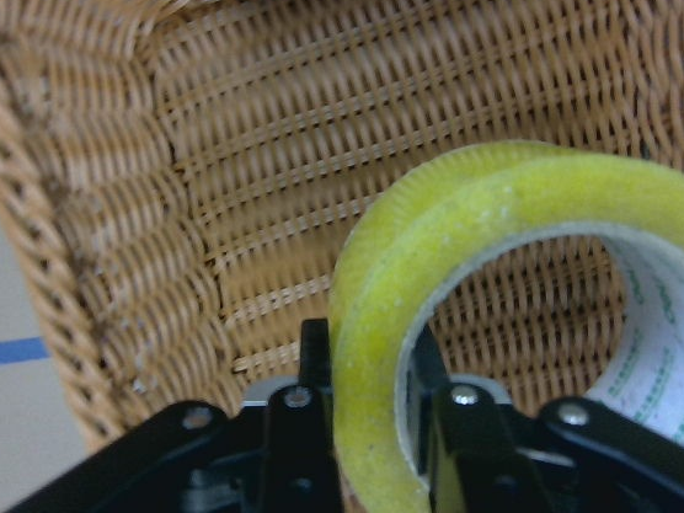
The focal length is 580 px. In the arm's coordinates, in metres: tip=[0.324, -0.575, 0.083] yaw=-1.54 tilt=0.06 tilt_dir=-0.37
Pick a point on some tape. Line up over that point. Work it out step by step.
Tape: at (485, 199)
Where the gripper would land: (366, 355)
Offset right in the picture ≈ 0.022 m
Offset up in the picture ≈ 0.046 m
Picture right, in the arm's axes = (cos(yaw), sin(yaw)) = (cos(-1.54), sin(-1.54)) = (0.031, -1.000)
Picture up, in the arm's axes = (-sin(yaw), cos(yaw)) = (1.000, 0.031)
Move = offset right * picture right + offset up * picture up = 0.022 * (0.031, -1.000) + 0.046 * (1.000, 0.031) = (0.047, -0.021) m
New position = tip + move = (0.324, -0.575) + (0.047, -0.021) = (0.371, -0.596) m
Length of the move = sqrt(0.047^2 + (-0.021)^2) = 0.051 m
Lined up before moving (within 0.02 m)? 0.051 >= 0.02, so no
